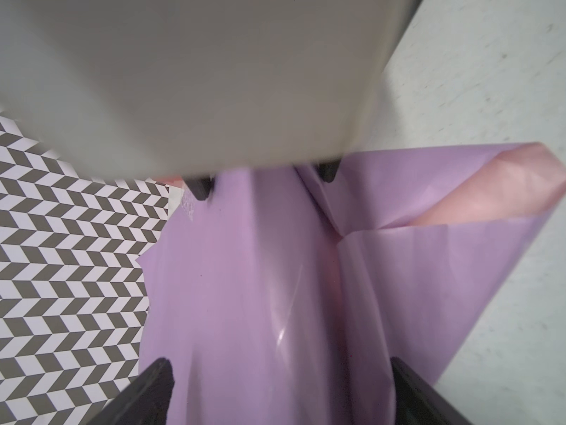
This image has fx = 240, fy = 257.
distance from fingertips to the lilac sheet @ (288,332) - 0.023 meters
